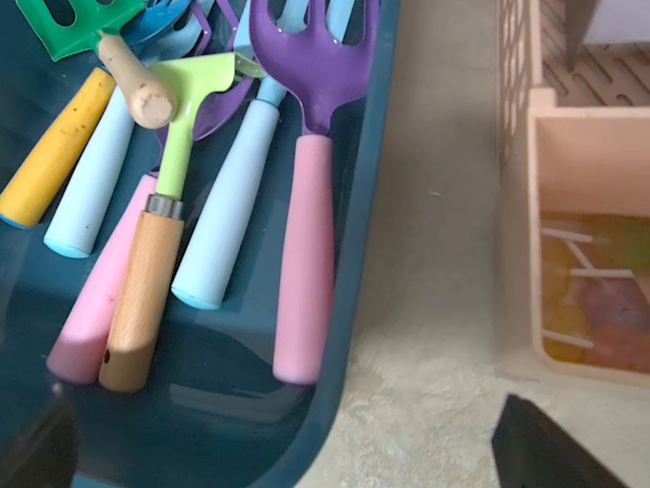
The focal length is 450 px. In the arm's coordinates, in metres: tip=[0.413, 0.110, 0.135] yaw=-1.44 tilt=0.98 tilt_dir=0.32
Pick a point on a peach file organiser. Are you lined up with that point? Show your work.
Peach file organiser: pixel (628, 155)
Where the gripper would land, going straight down: (334, 438)
Offset right in the picture ≈ 0.095 m
Offset up in the picture ≈ 0.072 m
Picture right, in the arm's axes = (cos(yaw), sin(yaw)) = (cos(-1.44), sin(-1.44)) = (0.130, -0.991)
Picture up, in the arm's axes = (-sin(yaw), cos(yaw)) = (0.991, 0.130)
Move = offset right × picture right + offset up × picture up = 0.095 × (0.130, -0.991) + 0.072 × (0.991, 0.130) = (0.084, -0.085) m
New position = tip + move = (0.413, 0.110) + (0.084, -0.085) = (0.497, 0.025) m
Length of the move = √(0.084² + (-0.085)²) = 0.120 m
Lined up (within 0.02 m)? 0.120 ≥ 0.02, so no
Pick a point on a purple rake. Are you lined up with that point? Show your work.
Purple rake: pixel (315, 49)
Where the gripper would land, going straight down: (334, 438)
Offset right in the picture ≈ -0.009 m
Offset up in the picture ≈ 0.170 m
Picture right, in the arm's axes = (cos(yaw), sin(yaw)) = (cos(-1.44), sin(-1.44)) = (0.130, -0.991)
Picture up, in the arm's axes = (-sin(yaw), cos(yaw)) = (0.991, 0.130)
Move = offset right × picture right + offset up × picture up = -0.009 × (0.130, -0.991) + 0.170 × (0.991, 0.130) = (0.167, 0.031) m
New position = tip + move = (0.413, 0.110) + (0.167, 0.031) = (0.580, 0.141) m
Length of the move = √(0.167² + 0.031²) = 0.170 m
Lined up (within 0.02 m)? 0.170 ≥ 0.02, so no
